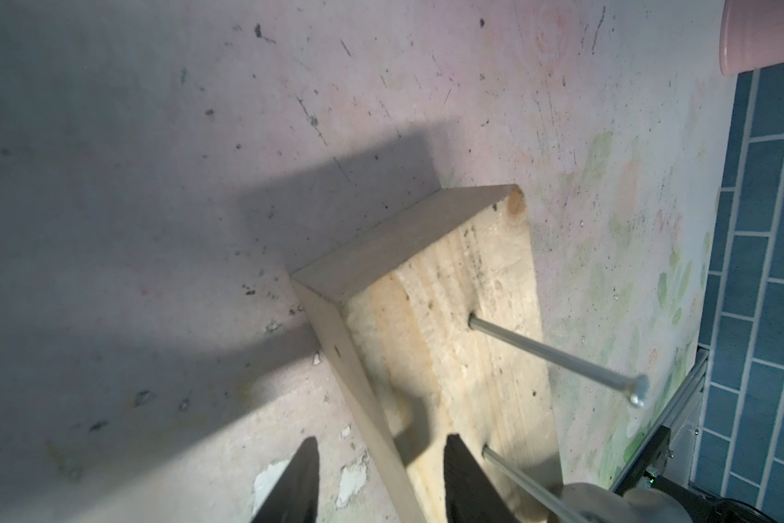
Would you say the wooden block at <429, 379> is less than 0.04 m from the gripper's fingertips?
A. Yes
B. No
A
